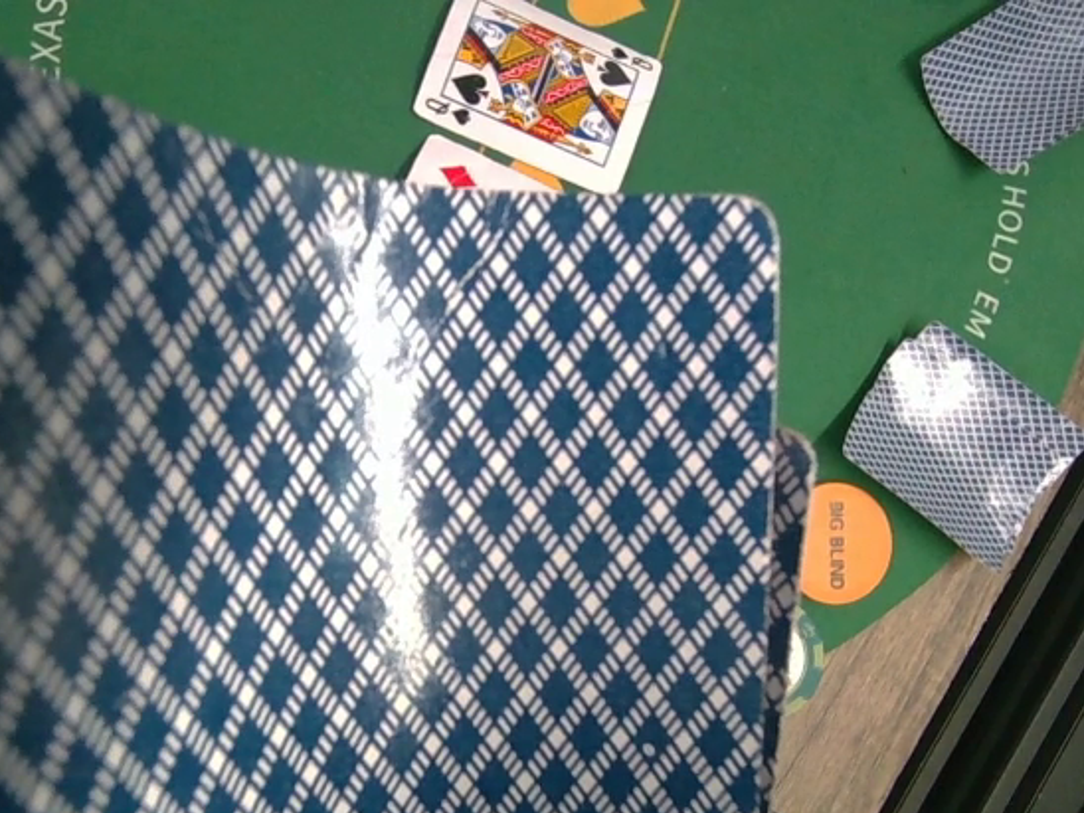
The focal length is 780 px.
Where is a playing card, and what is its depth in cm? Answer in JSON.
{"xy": [527, 84], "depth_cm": 29.6}
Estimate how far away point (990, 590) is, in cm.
32.0
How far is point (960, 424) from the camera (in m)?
0.31
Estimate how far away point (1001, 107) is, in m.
0.32
